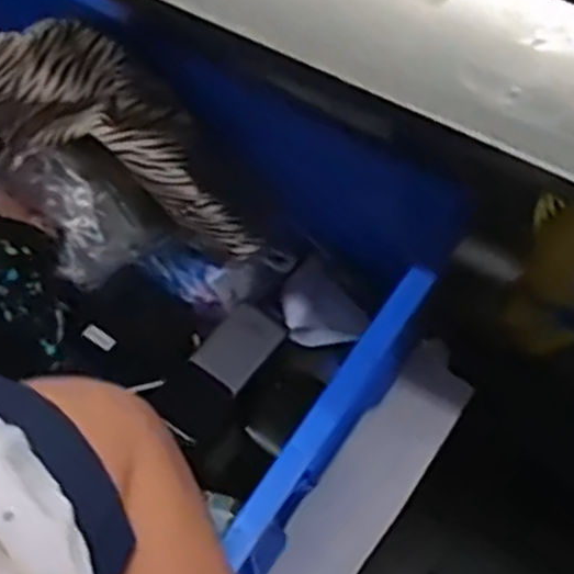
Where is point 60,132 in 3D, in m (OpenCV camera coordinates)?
(-0.170, -0.116, 0.637)

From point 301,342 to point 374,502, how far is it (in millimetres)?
144

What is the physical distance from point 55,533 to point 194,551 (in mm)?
78

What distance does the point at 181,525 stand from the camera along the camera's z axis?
0.314 m

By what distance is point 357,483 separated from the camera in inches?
26.57

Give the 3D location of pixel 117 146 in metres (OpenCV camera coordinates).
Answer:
(-0.122, -0.101, 0.610)

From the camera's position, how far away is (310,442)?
510mm

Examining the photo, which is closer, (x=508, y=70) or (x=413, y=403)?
(x=508, y=70)

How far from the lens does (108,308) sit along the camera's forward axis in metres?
0.671

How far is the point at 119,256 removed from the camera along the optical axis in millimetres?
667

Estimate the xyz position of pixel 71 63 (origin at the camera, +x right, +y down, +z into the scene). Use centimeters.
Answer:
(-15.8, -16.5, 62.3)

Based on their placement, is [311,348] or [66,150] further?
[311,348]

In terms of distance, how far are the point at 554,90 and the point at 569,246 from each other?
228 mm

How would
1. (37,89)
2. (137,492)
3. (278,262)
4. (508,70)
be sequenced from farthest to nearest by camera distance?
(278,262)
(37,89)
(508,70)
(137,492)

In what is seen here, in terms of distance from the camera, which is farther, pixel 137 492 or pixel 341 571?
pixel 341 571

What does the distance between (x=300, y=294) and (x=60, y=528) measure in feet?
1.610

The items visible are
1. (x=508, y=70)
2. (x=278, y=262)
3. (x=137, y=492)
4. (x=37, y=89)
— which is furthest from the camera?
(x=278, y=262)

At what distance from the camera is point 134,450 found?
320mm

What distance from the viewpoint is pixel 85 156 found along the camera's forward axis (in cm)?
64.9

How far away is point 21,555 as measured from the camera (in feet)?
0.778

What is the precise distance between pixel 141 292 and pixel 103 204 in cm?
7.8

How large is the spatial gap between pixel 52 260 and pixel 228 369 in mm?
165

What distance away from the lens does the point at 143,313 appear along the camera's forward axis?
68.1 cm
